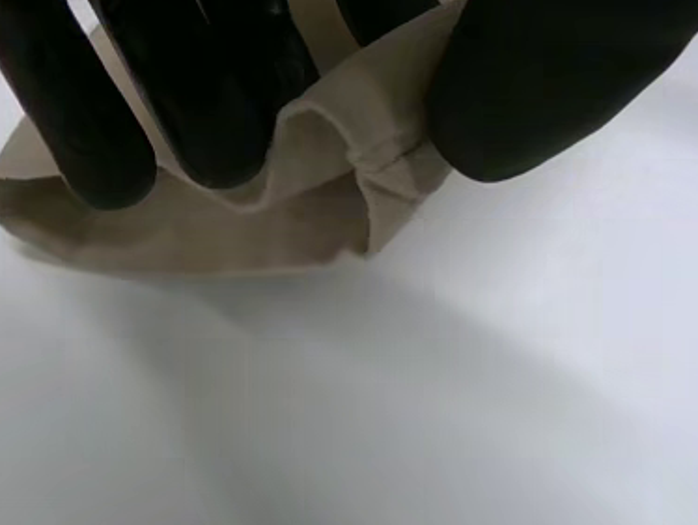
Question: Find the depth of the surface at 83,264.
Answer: approx. 24.3 centimetres

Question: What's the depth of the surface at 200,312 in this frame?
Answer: approx. 23.4 centimetres

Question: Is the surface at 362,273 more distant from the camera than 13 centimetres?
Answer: yep

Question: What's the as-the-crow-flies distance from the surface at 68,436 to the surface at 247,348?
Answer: approx. 6.1 centimetres

